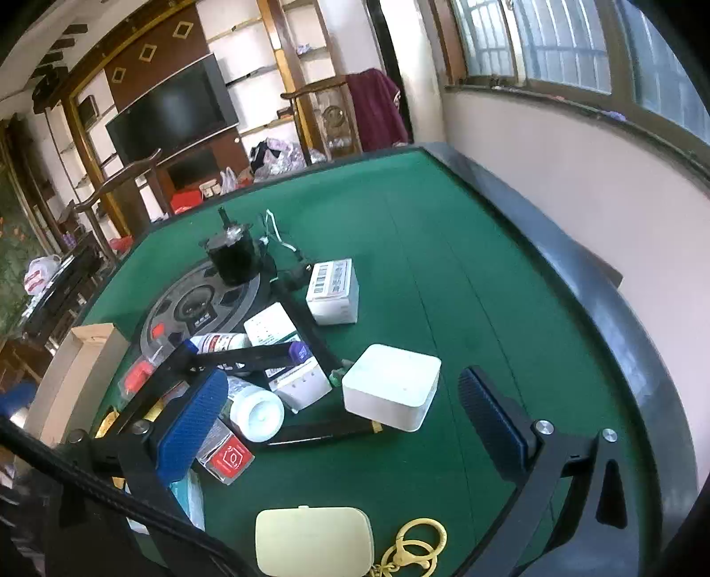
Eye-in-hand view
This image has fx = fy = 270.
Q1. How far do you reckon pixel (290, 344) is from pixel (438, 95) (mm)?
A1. approx. 1954 mm

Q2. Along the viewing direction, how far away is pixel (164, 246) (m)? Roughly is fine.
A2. approx. 0.52 m

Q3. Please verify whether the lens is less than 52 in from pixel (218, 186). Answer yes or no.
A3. no

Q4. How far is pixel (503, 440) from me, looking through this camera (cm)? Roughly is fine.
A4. approx. 7 cm

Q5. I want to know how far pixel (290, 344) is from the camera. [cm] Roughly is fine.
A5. approx. 16 cm

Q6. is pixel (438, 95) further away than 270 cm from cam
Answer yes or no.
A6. no

